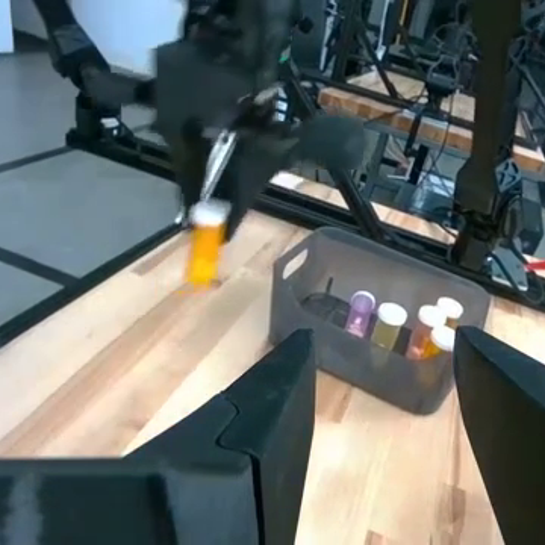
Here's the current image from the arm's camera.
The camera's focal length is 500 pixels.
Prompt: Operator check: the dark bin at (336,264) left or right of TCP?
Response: left

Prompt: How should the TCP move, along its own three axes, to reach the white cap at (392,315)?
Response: 2.9 centimetres to the right, 14.3 centimetres down, 31.4 centimetres forward

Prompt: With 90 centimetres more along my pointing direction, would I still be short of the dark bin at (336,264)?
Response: no

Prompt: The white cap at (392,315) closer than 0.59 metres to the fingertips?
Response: yes

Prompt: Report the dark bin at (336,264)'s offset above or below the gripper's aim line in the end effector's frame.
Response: 12.8 centimetres down

